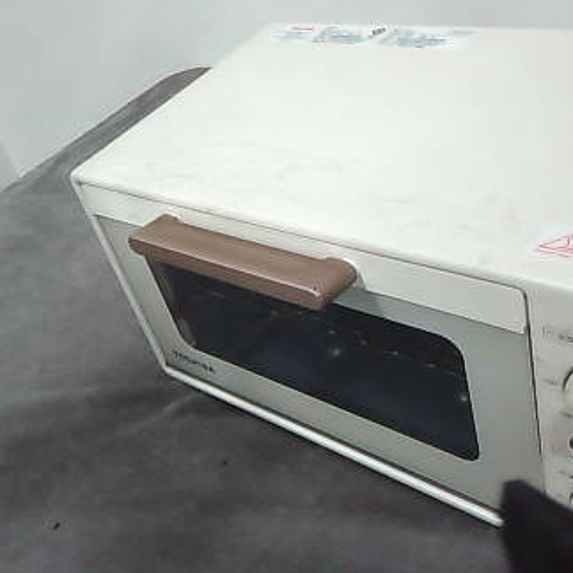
left/right shift for the grey table cloth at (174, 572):
Left: 3.2 centimetres.
fingertips to the grey table cloth along approach axis:
29.8 centimetres.
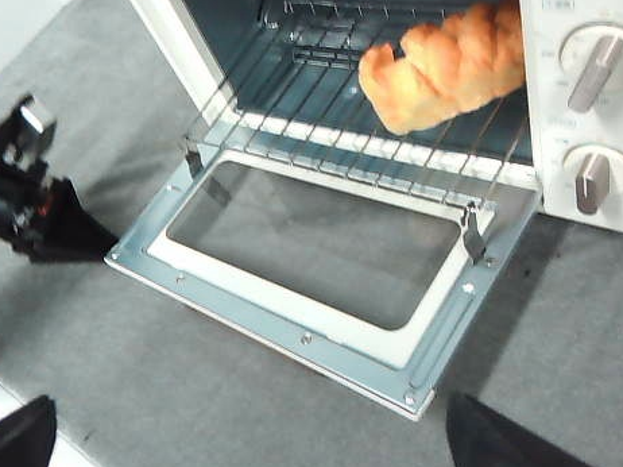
left/right shift for the oven:
Right: 7.6 centimetres.
fingertips to the oven along approach axis:
34.0 centimetres.
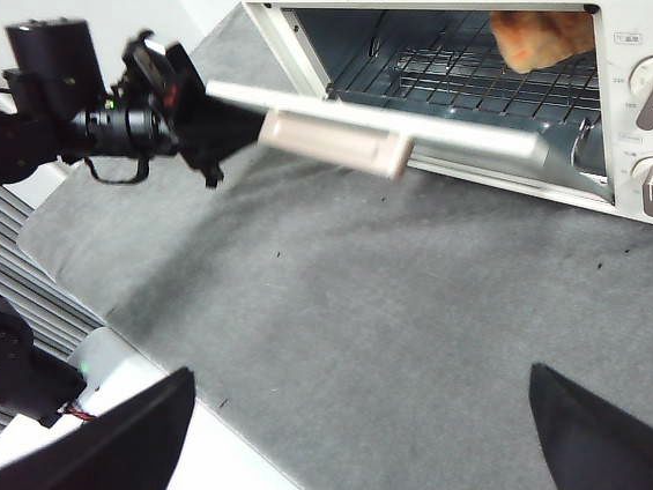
left/right shift for the bread:
Right: 10.7 centimetres.
fingertips to the grey table cloth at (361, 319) along approach axis:
29.9 centimetres.
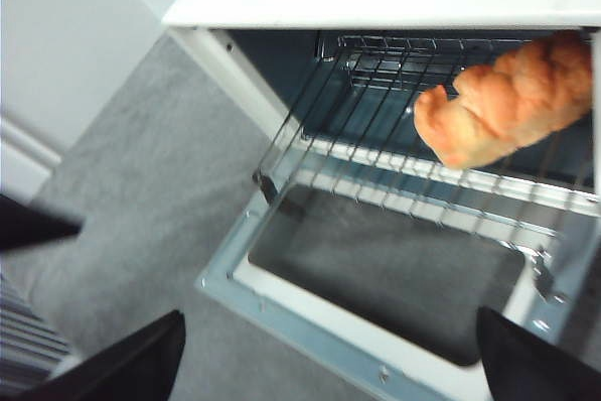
left/right shift for the bread:
Right: 11.4 centimetres.
fingertips to the oven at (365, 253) along approach axis:
25.6 centimetres.
